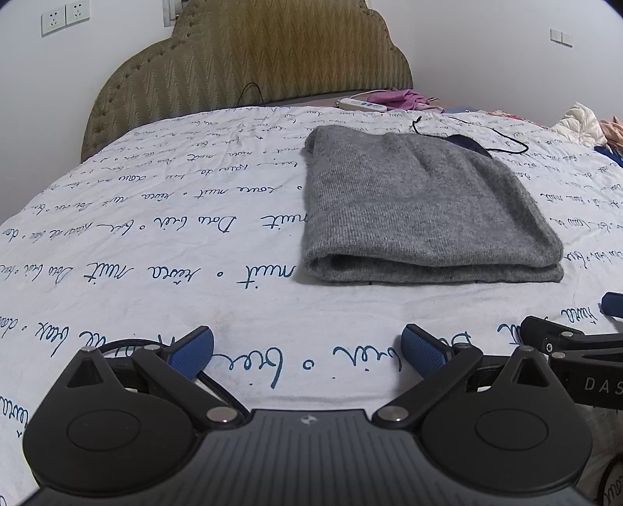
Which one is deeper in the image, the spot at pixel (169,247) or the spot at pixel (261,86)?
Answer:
the spot at pixel (261,86)
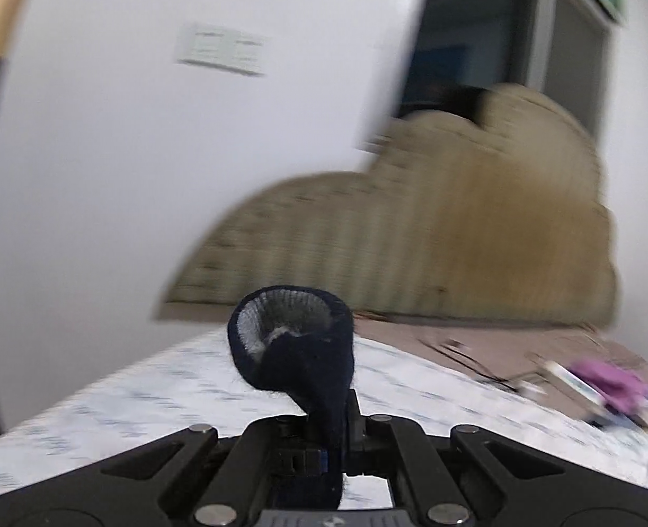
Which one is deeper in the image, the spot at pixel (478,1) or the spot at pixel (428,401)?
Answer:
the spot at pixel (478,1)
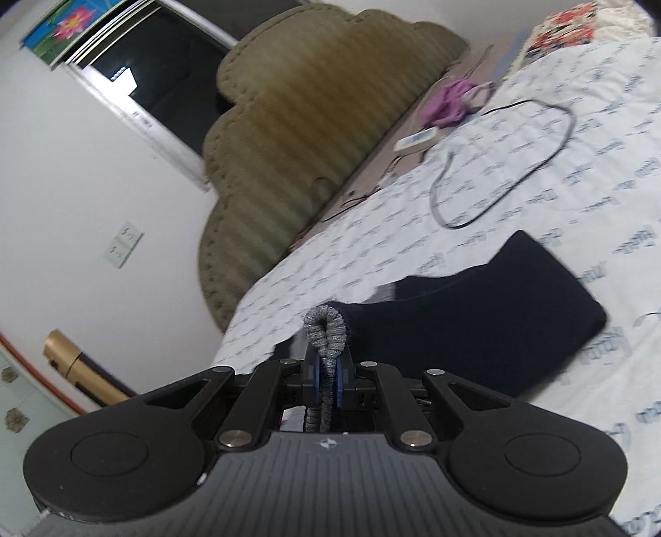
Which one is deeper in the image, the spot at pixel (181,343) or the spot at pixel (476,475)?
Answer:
the spot at pixel (181,343)
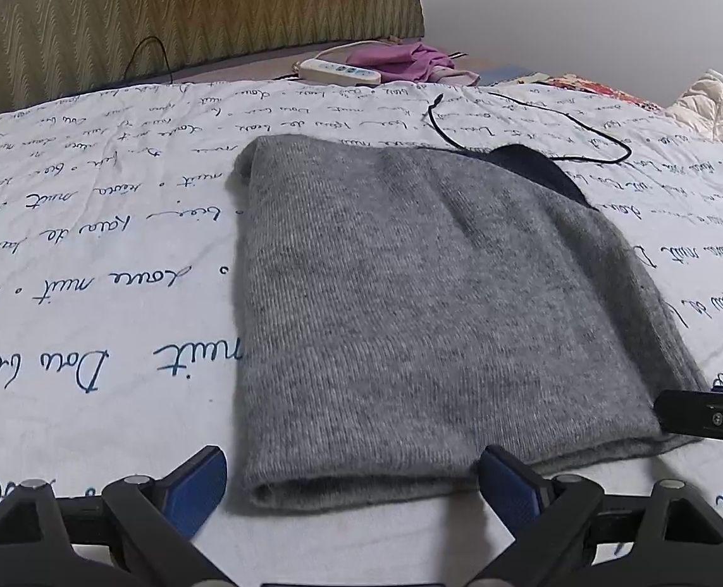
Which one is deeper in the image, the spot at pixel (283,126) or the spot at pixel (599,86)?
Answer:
the spot at pixel (599,86)
